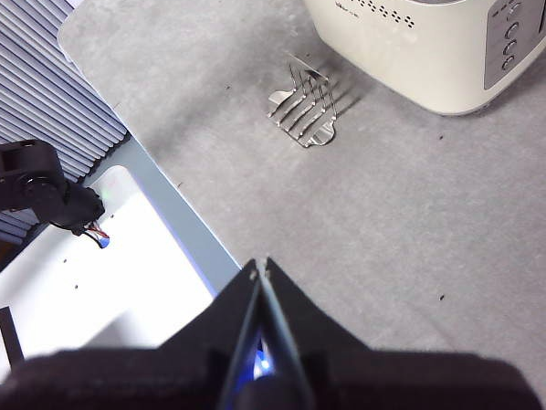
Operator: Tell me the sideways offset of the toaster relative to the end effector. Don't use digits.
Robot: right by fifteen centimetres
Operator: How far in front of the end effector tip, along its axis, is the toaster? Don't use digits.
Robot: twenty-four centimetres
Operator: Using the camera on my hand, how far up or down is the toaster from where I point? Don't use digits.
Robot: up by six centimetres
